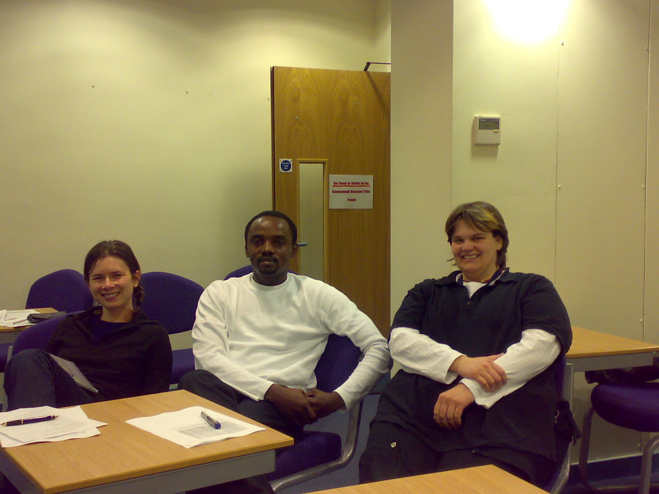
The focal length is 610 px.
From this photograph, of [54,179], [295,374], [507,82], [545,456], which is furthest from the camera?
[54,179]

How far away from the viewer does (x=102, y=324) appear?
87.0 inches

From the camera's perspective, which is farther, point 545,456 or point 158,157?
point 158,157

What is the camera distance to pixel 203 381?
1938 millimetres

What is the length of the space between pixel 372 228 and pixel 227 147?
126cm

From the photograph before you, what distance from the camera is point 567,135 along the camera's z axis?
9.62 ft

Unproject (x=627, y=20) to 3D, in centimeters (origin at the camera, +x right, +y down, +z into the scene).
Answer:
(145, -110, 296)

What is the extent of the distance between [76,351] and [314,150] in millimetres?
2649

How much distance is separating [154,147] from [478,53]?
2.56 m

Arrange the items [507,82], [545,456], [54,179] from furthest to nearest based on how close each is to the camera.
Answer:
[54,179] → [507,82] → [545,456]

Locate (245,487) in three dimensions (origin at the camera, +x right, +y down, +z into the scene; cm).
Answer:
(-20, 56, 143)

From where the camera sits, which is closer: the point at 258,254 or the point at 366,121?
the point at 258,254

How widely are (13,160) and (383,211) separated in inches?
103

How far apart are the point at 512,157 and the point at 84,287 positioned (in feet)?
7.85

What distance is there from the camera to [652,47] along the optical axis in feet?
9.76

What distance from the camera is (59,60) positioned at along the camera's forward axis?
4.20 metres

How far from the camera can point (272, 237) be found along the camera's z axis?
7.93 ft

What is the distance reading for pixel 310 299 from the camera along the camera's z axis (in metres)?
2.36

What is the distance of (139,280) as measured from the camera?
95.1 inches

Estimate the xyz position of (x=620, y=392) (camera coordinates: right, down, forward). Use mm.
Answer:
(1191, 595, 2496)

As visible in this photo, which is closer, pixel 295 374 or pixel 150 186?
pixel 295 374

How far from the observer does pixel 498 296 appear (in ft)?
6.62

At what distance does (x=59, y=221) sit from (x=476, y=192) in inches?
115
